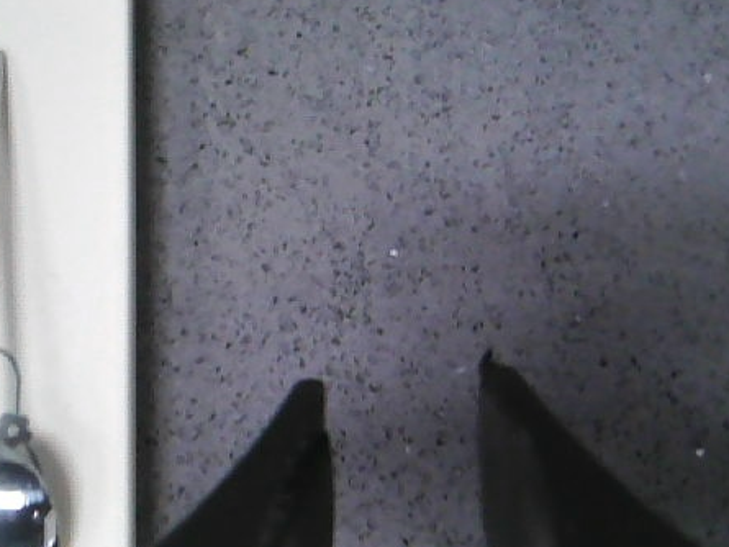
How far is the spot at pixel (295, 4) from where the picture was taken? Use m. 0.287 meters
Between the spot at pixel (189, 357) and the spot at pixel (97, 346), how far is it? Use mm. 29 millimeters
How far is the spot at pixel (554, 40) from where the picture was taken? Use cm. 27.5 centimeters
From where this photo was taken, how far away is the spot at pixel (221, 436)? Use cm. 25.5 centimeters
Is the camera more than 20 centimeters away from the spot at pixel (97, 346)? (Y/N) Y
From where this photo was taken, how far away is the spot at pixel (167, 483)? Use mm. 253 millimeters
